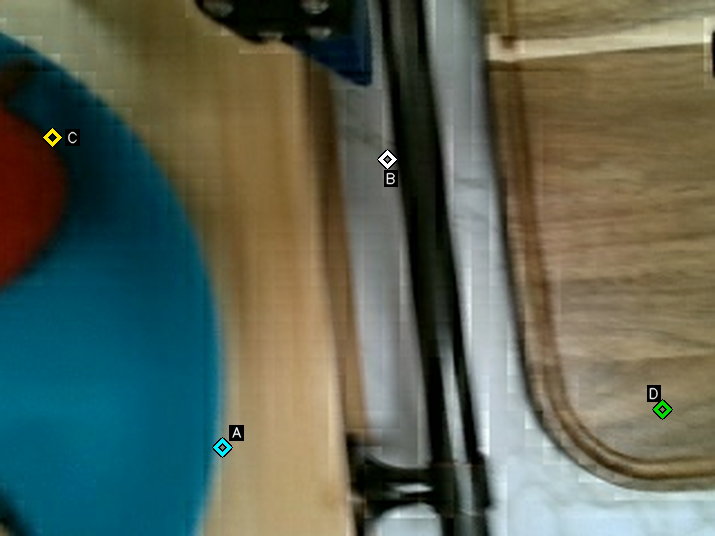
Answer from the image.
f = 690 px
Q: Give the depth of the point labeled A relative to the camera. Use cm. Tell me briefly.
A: Somewhere near 22.9 centimetres.
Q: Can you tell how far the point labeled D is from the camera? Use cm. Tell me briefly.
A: Around 32.8 centimetres.
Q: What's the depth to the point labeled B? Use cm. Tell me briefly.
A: Estimated at 36.9 centimetres.
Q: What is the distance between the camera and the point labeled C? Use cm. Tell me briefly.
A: Roughly 23.1 centimetres from the viewpoint.
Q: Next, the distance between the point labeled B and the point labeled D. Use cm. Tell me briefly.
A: Approximately 18.8 centimetres.
